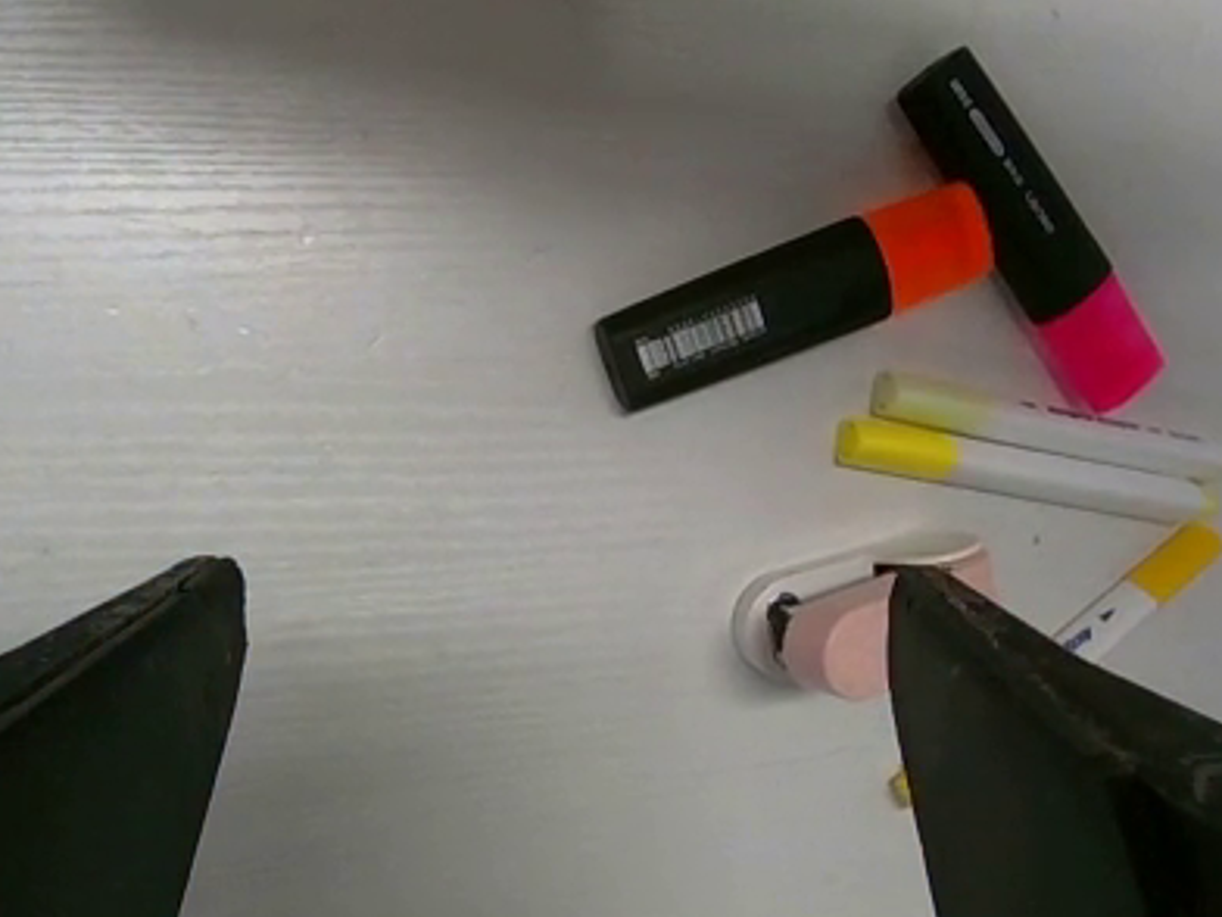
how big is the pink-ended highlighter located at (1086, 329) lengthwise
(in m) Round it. 0.11 metres
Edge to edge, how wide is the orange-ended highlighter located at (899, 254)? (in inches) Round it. 1 inch
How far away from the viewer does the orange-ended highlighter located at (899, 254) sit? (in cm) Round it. 31 centimetres
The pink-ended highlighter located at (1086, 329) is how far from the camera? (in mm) 330 millimetres
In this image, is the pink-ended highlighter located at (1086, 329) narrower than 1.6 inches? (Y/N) Y
